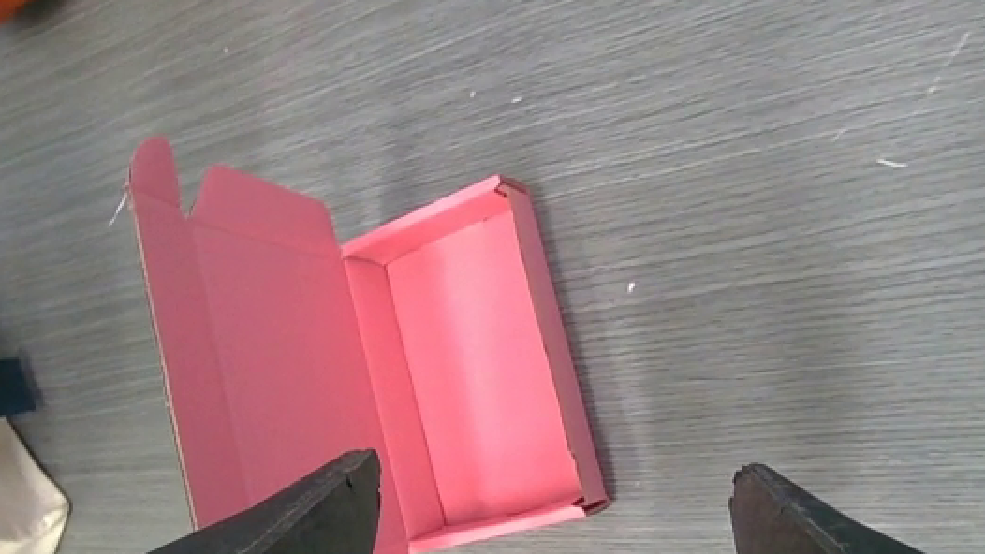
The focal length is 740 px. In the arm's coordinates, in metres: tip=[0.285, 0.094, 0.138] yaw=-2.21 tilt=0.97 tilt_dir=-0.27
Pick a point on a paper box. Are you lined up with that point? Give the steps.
Paper box: pixel (411, 341)
Going straight down, the gripper lands at: (721, 439)
Error right in the picture ~ -0.135 m
Error up in the picture ~ 0.038 m
Picture right, in the arm's axes = (cos(yaw), sin(yaw)) = (cos(-2.21), sin(-2.21)) = (-0.597, -0.803)
Picture up, in the arm's axes = (-sin(yaw), cos(yaw)) = (0.803, -0.597)
Move = error right * picture right + error up * picture up = -0.135 * (-0.597, -0.803) + 0.038 * (0.803, -0.597) = (0.111, 0.086) m
Target = tip + move = (0.285, 0.094) + (0.111, 0.086) = (0.396, 0.180) m
Distance to move = sqrt(0.111**2 + 0.086**2) = 0.140 m
Lined up (within 0.02 m)? 0.140 >= 0.02, so no
